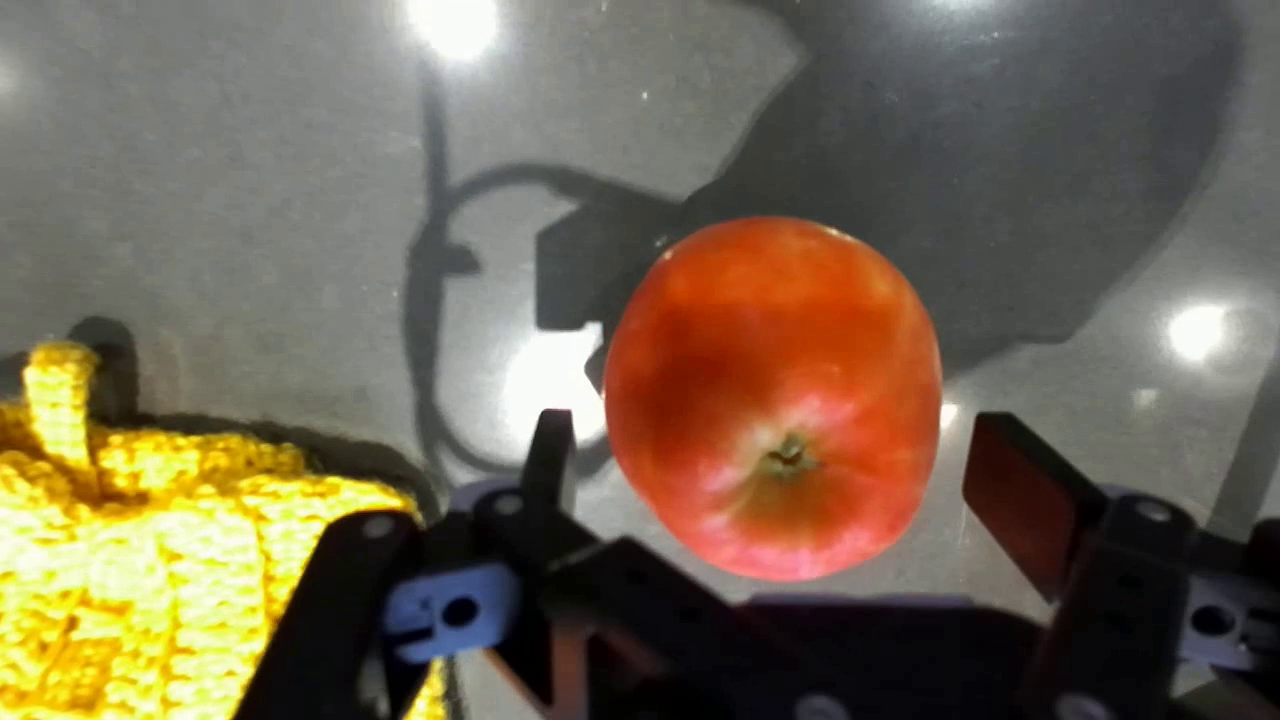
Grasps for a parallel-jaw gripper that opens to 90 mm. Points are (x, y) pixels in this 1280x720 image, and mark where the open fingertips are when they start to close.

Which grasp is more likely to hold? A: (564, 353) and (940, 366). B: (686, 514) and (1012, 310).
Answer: A

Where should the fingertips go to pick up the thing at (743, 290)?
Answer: [[593, 474], [929, 287]]

